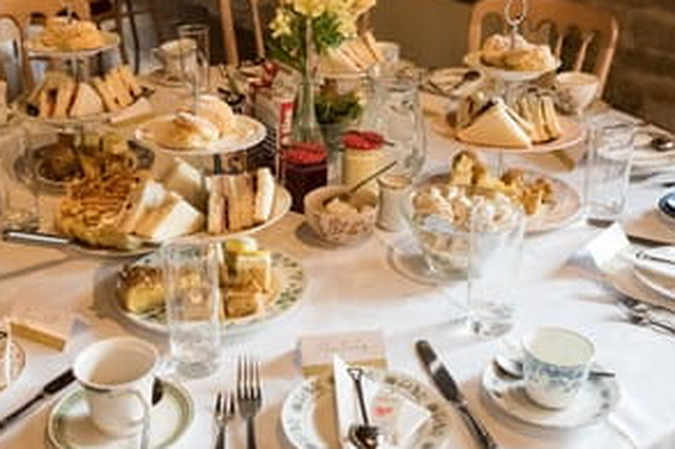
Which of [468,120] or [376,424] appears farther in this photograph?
[468,120]

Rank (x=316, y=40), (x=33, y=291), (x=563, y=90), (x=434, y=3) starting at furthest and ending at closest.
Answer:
(x=434, y=3)
(x=563, y=90)
(x=316, y=40)
(x=33, y=291)

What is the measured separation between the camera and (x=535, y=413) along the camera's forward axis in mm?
1013

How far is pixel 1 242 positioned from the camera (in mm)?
1362

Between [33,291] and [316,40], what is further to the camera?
[316,40]

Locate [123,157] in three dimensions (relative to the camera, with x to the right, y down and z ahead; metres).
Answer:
(-0.39, -0.12, 1.53)

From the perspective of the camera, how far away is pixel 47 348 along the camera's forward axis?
112 centimetres

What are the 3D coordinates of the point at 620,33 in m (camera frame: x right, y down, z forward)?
(0.91, -0.62, 2.87)

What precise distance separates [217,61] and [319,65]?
3342mm

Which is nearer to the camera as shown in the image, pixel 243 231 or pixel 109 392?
pixel 109 392

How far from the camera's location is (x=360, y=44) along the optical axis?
1771mm

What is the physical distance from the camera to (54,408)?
0.99m

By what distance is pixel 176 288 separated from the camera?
43.0 inches

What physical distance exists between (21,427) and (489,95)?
1.13m

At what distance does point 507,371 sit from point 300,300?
304 millimetres

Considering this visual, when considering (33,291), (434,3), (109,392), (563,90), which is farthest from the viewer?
(434,3)

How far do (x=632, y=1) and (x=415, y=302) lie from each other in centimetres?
196

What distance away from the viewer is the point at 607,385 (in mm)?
1063

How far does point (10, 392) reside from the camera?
1.03 m

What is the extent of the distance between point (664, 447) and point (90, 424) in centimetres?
66

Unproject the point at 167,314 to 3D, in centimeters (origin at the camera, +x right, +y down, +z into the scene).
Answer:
(-23, 12, 113)

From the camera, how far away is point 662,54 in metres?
2.76

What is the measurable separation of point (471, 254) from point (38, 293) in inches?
24.4
